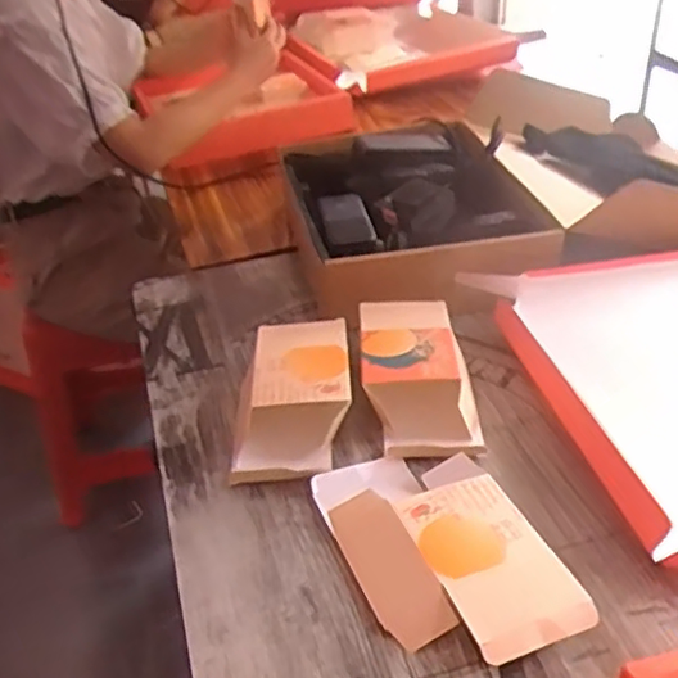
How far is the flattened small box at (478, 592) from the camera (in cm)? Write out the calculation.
Endpoints: (388, 458), (500, 666)
Physical size ≈ 17.5 cm
Size in pixels = √((500 - 388)² + (666 - 458)²) = 236 px
Focal length ≈ 770 px
Depth = focal length · physical size / size in pixels = 770 · 17.5 / 236 = 57.1 cm
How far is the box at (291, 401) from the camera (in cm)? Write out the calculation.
Endpoints: (303, 322), (286, 480)
Physical size ≈ 14.3 cm
Size in pixels = √((303 - 286)² + (480 - 322)²) = 159 px
Depth = focal length · physical size / size in pixels = 770 · 14.3 / 159 = 69.3 cm
